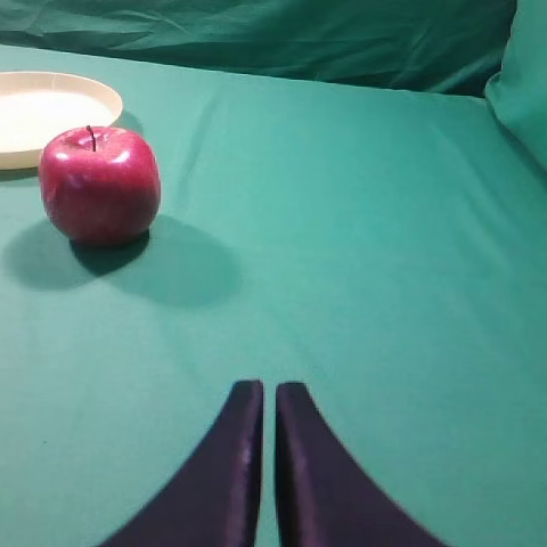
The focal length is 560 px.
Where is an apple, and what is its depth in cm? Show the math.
Pixel: (98, 186)
Edge pixels: (41, 185), (160, 185)
Size in the image = 160 - 41 = 119 px
Actual size ~ 7.2 cm
Distance from the camera = focal length * actual size / size in the image = 560 * 7.2 / 119 = 33.9 cm
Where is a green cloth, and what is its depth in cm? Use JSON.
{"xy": [415, 286], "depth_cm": 37.2}
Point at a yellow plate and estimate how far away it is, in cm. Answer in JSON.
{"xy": [11, 117], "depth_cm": 53.1}
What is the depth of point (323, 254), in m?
0.394
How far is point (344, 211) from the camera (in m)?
0.441
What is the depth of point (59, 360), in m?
0.302
